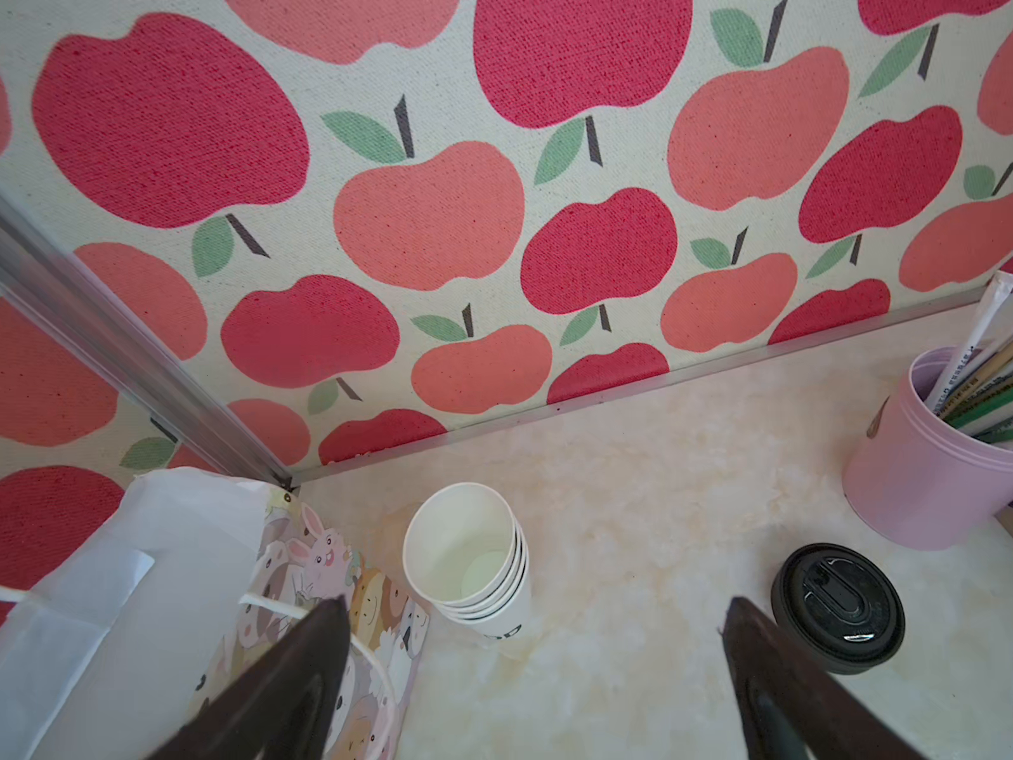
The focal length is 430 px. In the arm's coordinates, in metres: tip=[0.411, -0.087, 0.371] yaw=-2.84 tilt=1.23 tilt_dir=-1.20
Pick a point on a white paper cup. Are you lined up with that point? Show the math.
White paper cup: at (500, 593)
Going straight down, the gripper lands at: (611, 757)
Error right in the picture ≈ -0.067 m
Error up in the picture ≈ 0.083 m
Picture right, in the arm's axes = (cos(yaw), sin(yaw)) = (cos(-2.84), sin(-2.84)) = (-0.955, -0.297)
Picture up, in the arm's axes = (-sin(yaw), cos(yaw)) = (0.297, -0.955)
Move = error right · picture right + error up · picture up = -0.067 · (-0.955, -0.297) + 0.083 · (0.297, -0.955) = (0.089, -0.059) m
Goal = tip + move = (0.411, -0.087) + (0.089, -0.059) = (0.500, -0.146) m
Length of the move = √(0.089² + (-0.059)²) = 0.107 m
Lined up (within 0.02 m)? 0.107 ≥ 0.02, so no
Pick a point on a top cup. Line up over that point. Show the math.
Top cup: at (478, 516)
Going straight down, the gripper lands at: (611, 757)
Error right in the picture ≈ -0.092 m
Error up in the picture ≈ 0.148 m
Picture right, in the arm's axes = (cos(yaw), sin(yaw)) = (cos(-2.84), sin(-2.84)) = (-0.955, -0.297)
Picture up, in the arm's axes = (-sin(yaw), cos(yaw)) = (0.297, -0.955)
Move = error right · picture right + error up · picture up = -0.092 · (-0.955, -0.297) + 0.148 · (0.297, -0.955) = (0.132, -0.114) m
Goal = tip + move = (0.411, -0.087) + (0.132, -0.114) = (0.543, -0.201) m
Length of the move = √(0.132² + (-0.114)²) = 0.174 m
Lined up already (within 0.02 m)? 0.174 ≥ 0.02, so no
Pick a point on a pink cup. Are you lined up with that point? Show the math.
Pink cup: at (927, 479)
Going straight down, the gripper lands at: (611, 757)
Error right in the picture ≈ 0.289 m
Error up in the picture ≈ 0.156 m
Picture right, in the arm's axes = (cos(yaw), sin(yaw)) = (cos(-2.84), sin(-2.84)) = (-0.955, -0.297)
Picture up, in the arm's axes = (-sin(yaw), cos(yaw)) = (0.297, -0.955)
Move = error right · picture right + error up · picture up = 0.289 · (-0.955, -0.297) + 0.156 · (0.297, -0.955) = (-0.230, -0.235) m
Goal = tip + move = (0.411, -0.087) + (-0.230, -0.235) = (0.181, -0.322) m
Length of the move = √((-0.230)² + (-0.235)²) = 0.329 m
Lined up (within 0.02 m)? 0.329 ≥ 0.02, so no
